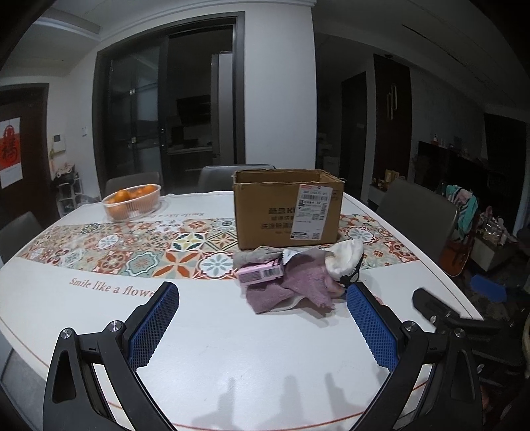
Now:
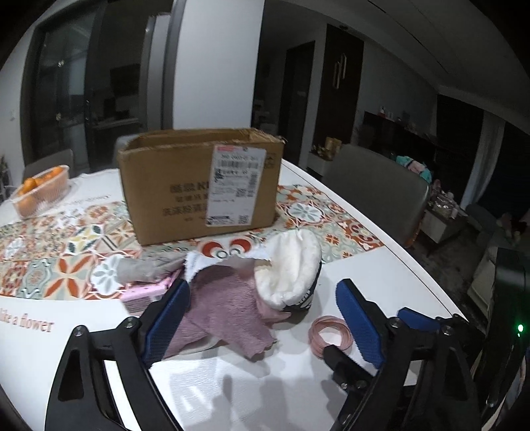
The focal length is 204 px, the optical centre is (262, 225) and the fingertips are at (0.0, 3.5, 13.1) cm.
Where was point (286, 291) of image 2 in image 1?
[342, 267]
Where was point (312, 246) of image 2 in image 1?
[359, 245]
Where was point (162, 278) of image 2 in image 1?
[269, 261]
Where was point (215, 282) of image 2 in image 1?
[301, 265]
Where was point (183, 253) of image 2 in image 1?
[280, 250]
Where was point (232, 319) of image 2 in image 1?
[310, 283]
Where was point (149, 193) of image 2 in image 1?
[254, 212]
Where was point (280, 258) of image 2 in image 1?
[340, 254]
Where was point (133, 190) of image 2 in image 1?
[242, 210]
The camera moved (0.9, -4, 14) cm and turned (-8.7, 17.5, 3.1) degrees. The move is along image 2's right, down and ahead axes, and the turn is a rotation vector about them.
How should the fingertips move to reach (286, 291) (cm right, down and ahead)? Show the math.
In image 1: (342, 267)
Lens distortion: small
Without the rotation = (342, 267) rotated by (8.7, -17.5, -3.1) degrees = (276, 231)
Shift in y = 231 - 291 = -60 px
Pixels from centre = 231 - 225 = 6 px
Depth = (focal length * move down - pixels from centre * move ahead) / shift = (204 * (-4) - 6 * 14) / (-60) = (-816 - 84) / (-60) = -900 / (-60) = 15.0 cm
Right of the camera ≈ 1.8 cm
Down from the camera ≈ 5.0 cm
From the fingertips = (right, down, depth) - fingertips = (1.8, 5.0, 15.0) - (0.0, 3.5, 13.1) = (1.8, 1.5, 1.9) cm
Between the fingers? no
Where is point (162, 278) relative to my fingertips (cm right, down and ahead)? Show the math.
In image 1: (269, 261)
Lens distortion: too large to triangulate
Estimated depth ≈ 17.1 cm
Right of the camera ≈ -9.5 cm
Down from the camera ≈ 5.0 cm
From the fingertips = (right, down, depth) - fingertips = (-9.5, 5.0, 17.1) - (0.0, 3.5, 13.1) = (-9.5, 1.5, 4.0) cm
Between the fingers? no
